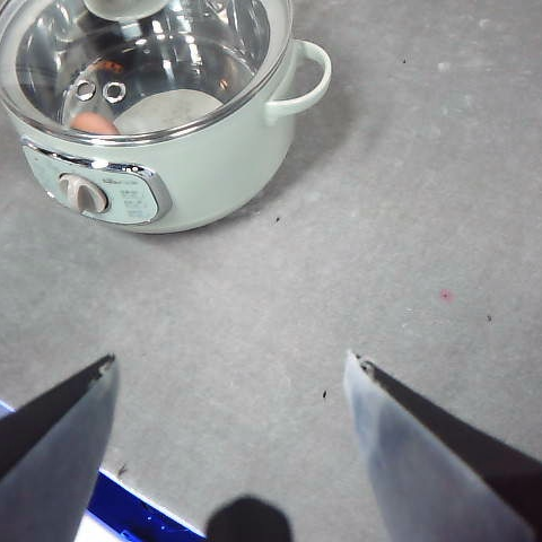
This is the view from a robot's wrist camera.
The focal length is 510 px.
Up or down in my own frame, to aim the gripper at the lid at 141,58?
up
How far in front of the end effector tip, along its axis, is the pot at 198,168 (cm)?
26 centimetres
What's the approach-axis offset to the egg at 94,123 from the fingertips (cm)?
33 centimetres
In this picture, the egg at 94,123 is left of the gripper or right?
left
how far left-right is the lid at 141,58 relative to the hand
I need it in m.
left by 0.09 metres
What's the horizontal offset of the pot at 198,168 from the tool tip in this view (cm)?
left by 3 centimetres
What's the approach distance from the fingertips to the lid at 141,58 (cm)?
41 centimetres
